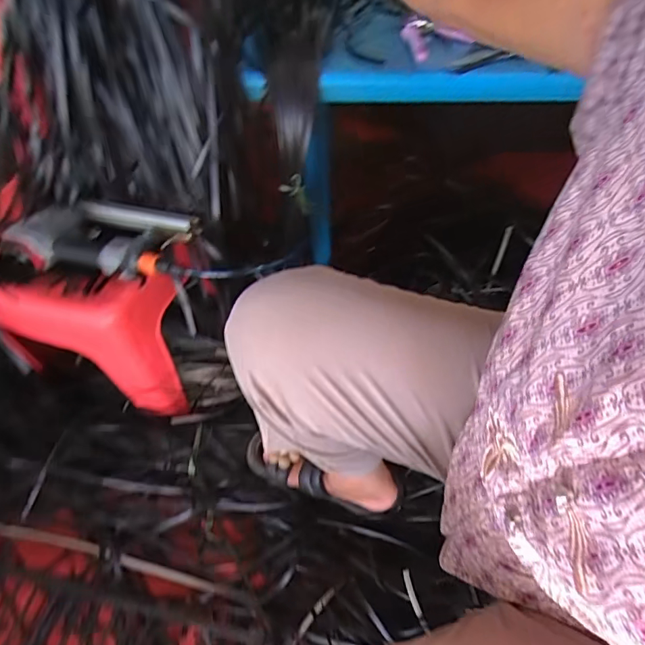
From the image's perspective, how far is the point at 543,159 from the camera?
1.154 metres

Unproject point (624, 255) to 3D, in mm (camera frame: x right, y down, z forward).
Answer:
(148, -32, 223)

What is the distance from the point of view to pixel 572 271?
0.814ft

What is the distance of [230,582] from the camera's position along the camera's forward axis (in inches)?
26.95

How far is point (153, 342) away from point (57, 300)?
5.48 inches

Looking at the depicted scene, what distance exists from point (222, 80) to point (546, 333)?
1.980ft

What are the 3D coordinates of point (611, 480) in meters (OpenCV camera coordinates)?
(0.120, 0.066, 0.183)

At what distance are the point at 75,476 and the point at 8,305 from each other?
0.303m

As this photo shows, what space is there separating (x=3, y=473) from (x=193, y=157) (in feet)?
2.063

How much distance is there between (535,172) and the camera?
1.127 metres

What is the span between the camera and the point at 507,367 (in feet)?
0.946

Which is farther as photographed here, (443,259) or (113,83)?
(443,259)

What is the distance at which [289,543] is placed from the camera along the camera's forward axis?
704mm

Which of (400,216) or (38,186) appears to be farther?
(400,216)

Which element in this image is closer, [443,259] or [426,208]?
[443,259]

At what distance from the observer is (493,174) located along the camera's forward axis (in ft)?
4.075

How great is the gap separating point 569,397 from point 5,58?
2.847ft

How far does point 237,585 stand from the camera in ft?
2.244

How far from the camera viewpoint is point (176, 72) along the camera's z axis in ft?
2.021

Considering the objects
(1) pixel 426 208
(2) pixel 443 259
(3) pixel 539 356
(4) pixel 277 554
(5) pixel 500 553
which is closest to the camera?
(3) pixel 539 356

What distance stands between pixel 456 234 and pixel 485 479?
1.009 metres

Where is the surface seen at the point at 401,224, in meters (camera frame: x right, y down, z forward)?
(0.207, -0.252, 1.189)

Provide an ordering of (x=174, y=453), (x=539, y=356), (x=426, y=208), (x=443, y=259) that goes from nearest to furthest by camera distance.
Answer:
(x=539, y=356)
(x=174, y=453)
(x=443, y=259)
(x=426, y=208)
